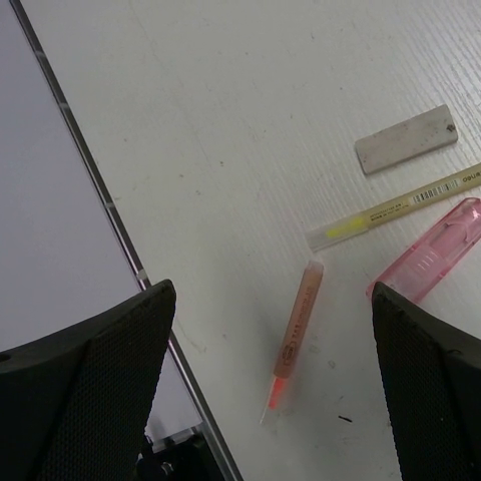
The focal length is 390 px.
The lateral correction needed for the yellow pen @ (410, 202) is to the right.
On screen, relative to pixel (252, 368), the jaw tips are higher.
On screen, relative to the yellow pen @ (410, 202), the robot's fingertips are lower.
